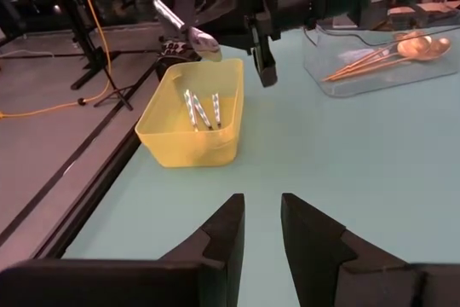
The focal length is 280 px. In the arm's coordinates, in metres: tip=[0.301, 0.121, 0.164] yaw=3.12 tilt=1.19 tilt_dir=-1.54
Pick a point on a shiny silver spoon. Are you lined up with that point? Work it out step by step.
Shiny silver spoon: at (205, 46)
Going straight down, the gripper lands: below the picture
Gap right in the picture ~ -0.045 m
Gap up in the picture ~ 0.235 m
Picture right, in the arm's axes = (cos(yaw), sin(yaw)) = (cos(3.12), sin(3.12)) = (-1.000, 0.022)
Picture up, in the arm's axes = (-sin(yaw), cos(yaw)) = (-0.022, -1.000)
Move = gap right * picture right + gap up * picture up = -0.045 * (-1.000, 0.022) + 0.235 * (-0.022, -1.000) = (0.040, -0.236) m
Goal = tip + move = (0.301, 0.121) + (0.040, -0.236) = (0.341, -0.115) m
Length of the move = sqrt(0.040**2 + (-0.236)**2) = 0.239 m
Lined up (within 0.02 m)? 0.239 >= 0.02, so no
